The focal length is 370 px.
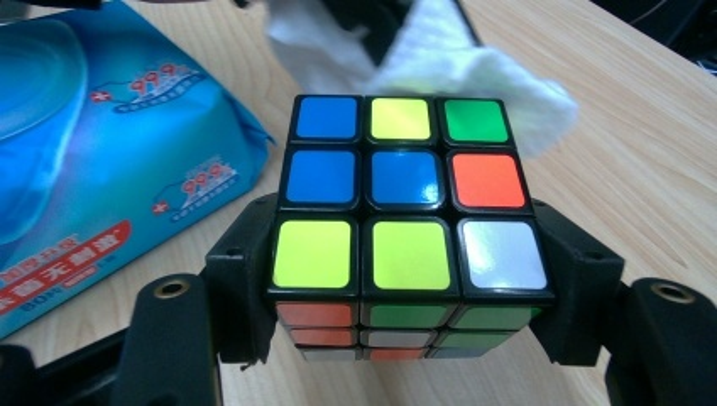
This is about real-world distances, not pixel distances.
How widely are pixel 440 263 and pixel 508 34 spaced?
1.100 feet

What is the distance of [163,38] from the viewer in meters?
0.18

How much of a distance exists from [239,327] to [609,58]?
379 millimetres

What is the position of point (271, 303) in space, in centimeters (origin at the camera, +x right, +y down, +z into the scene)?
(-1.5, 1.8, 6.5)

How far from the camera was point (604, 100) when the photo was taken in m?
0.28

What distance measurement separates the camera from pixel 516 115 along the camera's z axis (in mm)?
103

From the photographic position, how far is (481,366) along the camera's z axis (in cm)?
15.9

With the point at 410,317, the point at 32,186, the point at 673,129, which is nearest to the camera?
the point at 410,317

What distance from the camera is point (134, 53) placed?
0.17 metres

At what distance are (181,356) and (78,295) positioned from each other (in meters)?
0.16

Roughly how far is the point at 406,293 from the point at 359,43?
2.77 inches

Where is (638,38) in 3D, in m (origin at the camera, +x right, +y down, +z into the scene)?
(0.262, -0.154, 0.341)

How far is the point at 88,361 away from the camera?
61 millimetres

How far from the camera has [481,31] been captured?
1.085 ft

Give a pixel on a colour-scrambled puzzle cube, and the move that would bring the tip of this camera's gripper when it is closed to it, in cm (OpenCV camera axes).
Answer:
(406,203), offset (0.1, -0.6, -4.0)

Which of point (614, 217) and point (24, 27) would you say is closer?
point (24, 27)

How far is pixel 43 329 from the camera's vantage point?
15.7 centimetres

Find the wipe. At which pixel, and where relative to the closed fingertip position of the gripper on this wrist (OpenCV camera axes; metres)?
(472, 65), offset (0.020, -0.041, -0.022)
